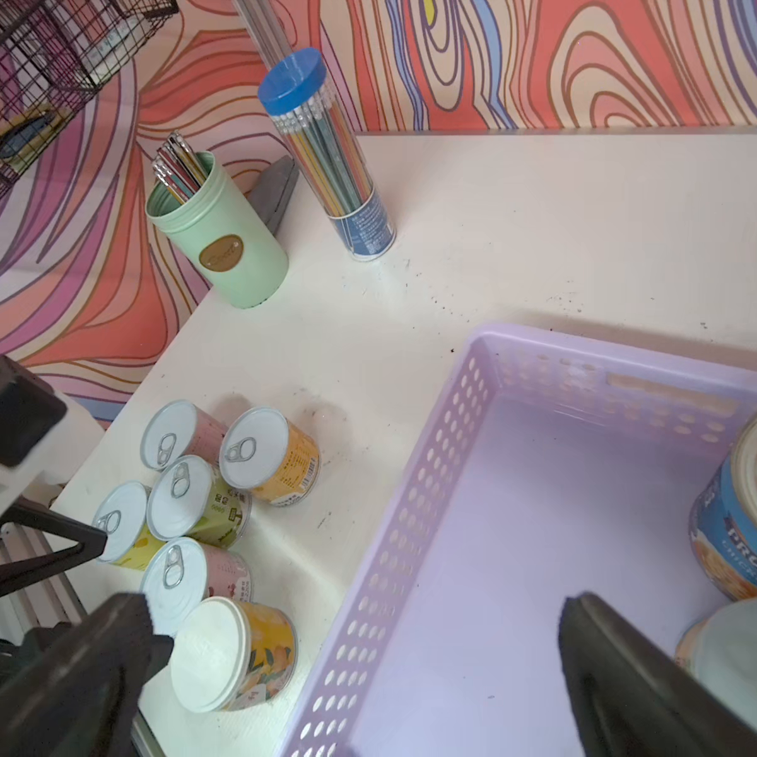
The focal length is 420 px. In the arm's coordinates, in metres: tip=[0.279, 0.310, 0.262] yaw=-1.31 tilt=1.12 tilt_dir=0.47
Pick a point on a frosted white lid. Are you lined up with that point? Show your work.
Frosted white lid: pixel (207, 663)
Going straight down, the gripper lands at: (508, 672)
Gap right in the image ≈ -0.196 m
Gap up in the image ≈ 0.003 m
Image right, in the arm's axes = (cos(yaw), sin(yaw)) = (cos(-1.31), sin(-1.31)) = (0.258, -0.966)
Image up, in the arm's axes = (-sin(yaw), cos(yaw)) = (0.966, 0.258)
Move = gap right × image right + gap up × image up = -0.196 × (0.258, -0.966) + 0.003 × (0.966, 0.258) = (-0.048, 0.190) m
Goal = tip + move = (0.279, 0.310) + (-0.048, 0.190) = (0.231, 0.500) m
Distance to move = √((-0.048)² + 0.190²) = 0.196 m
Lined up (within 0.02 m)? 0.196 ≥ 0.02, so no
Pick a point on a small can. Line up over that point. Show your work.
Small can: pixel (270, 455)
Going straight down, the gripper lands at: (508, 672)
Gap right in the image ≈ -0.172 m
Gap up in the image ≈ 0.151 m
Image right, in the arm's axes = (cos(yaw), sin(yaw)) = (cos(-1.31), sin(-1.31)) = (0.258, -0.966)
Image up, in the arm's axes = (-sin(yaw), cos(yaw)) = (0.966, 0.258)
Move = gap right × image right + gap up × image up = -0.172 × (0.258, -0.966) + 0.151 × (0.966, 0.258) = (0.101, 0.205) m
Goal = tip + move = (0.279, 0.310) + (0.101, 0.205) = (0.380, 0.515) m
Distance to move = √(0.101² + 0.205²) = 0.229 m
Lined up before the move (within 0.02 m)? 0.229 ≥ 0.02, so no
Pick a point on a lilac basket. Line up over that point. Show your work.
Lilac basket: pixel (578, 437)
Going straight down, the gripper lands at: (508, 672)
Gap right in the image ≈ 0.081 m
Gap up in the image ≈ 0.146 m
Image right, in the arm's axes = (cos(yaw), sin(yaw)) = (cos(-1.31), sin(-1.31)) = (0.258, -0.966)
Image up, in the arm's axes = (-sin(yaw), cos(yaw)) = (0.966, 0.258)
Move = gap right × image right + gap up × image up = 0.081 × (0.258, -0.966) + 0.146 × (0.966, 0.258) = (0.162, -0.041) m
Goal = tip + move = (0.279, 0.310) + (0.162, -0.041) = (0.441, 0.269) m
Distance to move = √(0.162² + (-0.041)²) = 0.167 m
Lined up before the move (within 0.02 m)? 0.167 ≥ 0.02, so no
